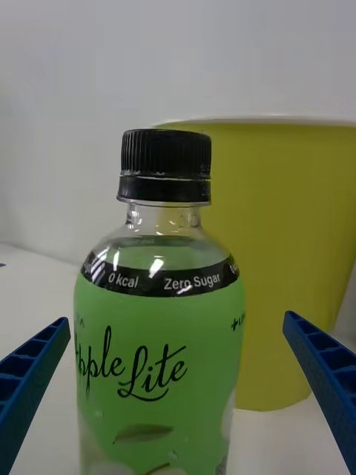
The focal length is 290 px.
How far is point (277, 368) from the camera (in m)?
0.230
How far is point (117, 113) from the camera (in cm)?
45.2
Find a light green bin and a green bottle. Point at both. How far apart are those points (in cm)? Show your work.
Light green bin: at (297, 245), depth ≈ 19.3 cm
Green bottle: at (159, 349), depth ≈ 8.1 cm
Difference in the image plane ≈ 8.8 cm
Depth difference = 19.3 - 8.1 = 11.2 cm
Total distance = sqrt(difference in the image plane^2 + depth difference^2) = sqrt(8.8^2 + 11.2^2) = 14.2 cm
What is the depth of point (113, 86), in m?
0.445
